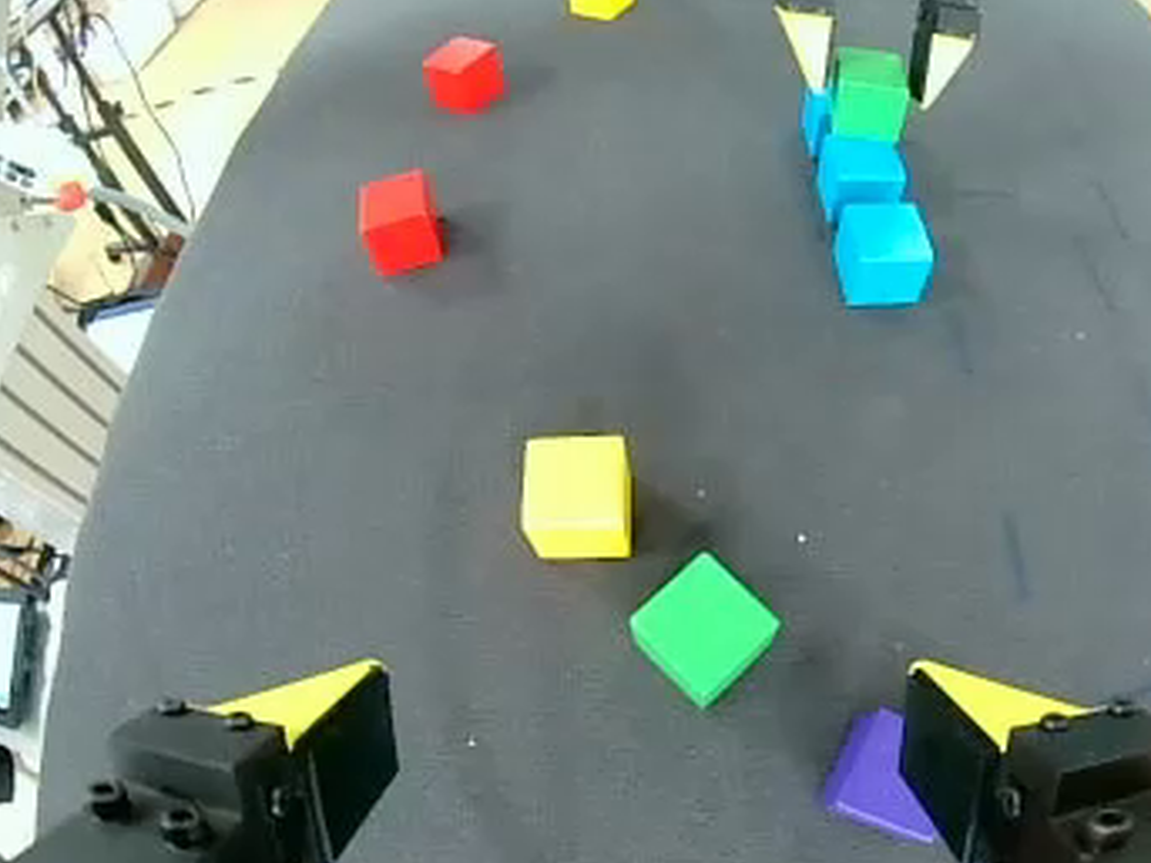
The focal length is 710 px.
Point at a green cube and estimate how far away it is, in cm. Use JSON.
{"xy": [706, 626], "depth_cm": 18.7}
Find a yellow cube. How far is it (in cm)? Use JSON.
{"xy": [572, 475], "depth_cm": 21.0}
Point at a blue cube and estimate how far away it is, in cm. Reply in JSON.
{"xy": [887, 250], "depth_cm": 25.1}
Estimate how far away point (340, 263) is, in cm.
30.0
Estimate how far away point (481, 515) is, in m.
0.238
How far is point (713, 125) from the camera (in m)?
0.333
